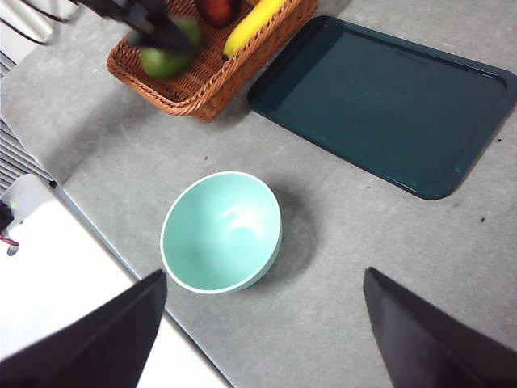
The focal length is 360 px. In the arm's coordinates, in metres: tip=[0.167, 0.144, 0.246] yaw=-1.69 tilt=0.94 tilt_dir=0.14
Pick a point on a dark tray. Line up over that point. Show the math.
Dark tray: at (384, 102)
Where the gripper would land: (352, 357)
Gap right in the picture ≈ 0.065 m
Gap up in the picture ≈ 0.254 m
Picture right, in the arm's axes = (cos(yaw), sin(yaw)) = (cos(-1.69), sin(-1.69)) = (-0.119, -0.993)
Picture up, in the arm's axes = (-sin(yaw), cos(yaw)) = (0.993, -0.119)
Move = gap right × picture right + gap up × picture up = 0.065 × (-0.119, -0.993) + 0.254 × (0.993, -0.119) = (0.244, -0.095) m
Target = tip + move = (0.167, 0.144) + (0.244, -0.095) = (0.411, 0.049) m
Length of the move = √(0.244² + (-0.095)²) = 0.262 m
Lined up before the move (within 0.02 m)? 0.262 ≥ 0.02, so no
